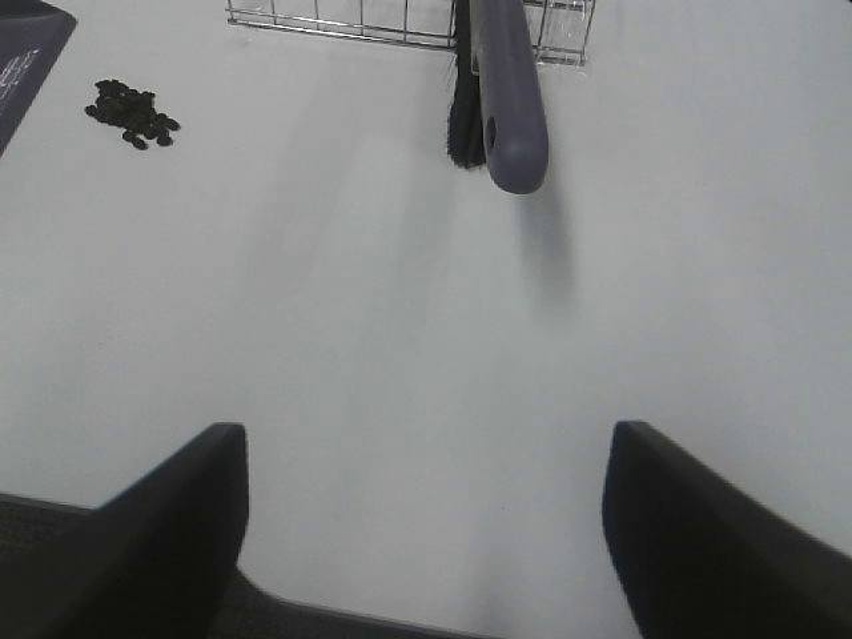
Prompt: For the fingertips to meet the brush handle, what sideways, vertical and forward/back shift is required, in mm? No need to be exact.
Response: Right 44 millimeters / up 43 millimeters / forward 211 millimeters.

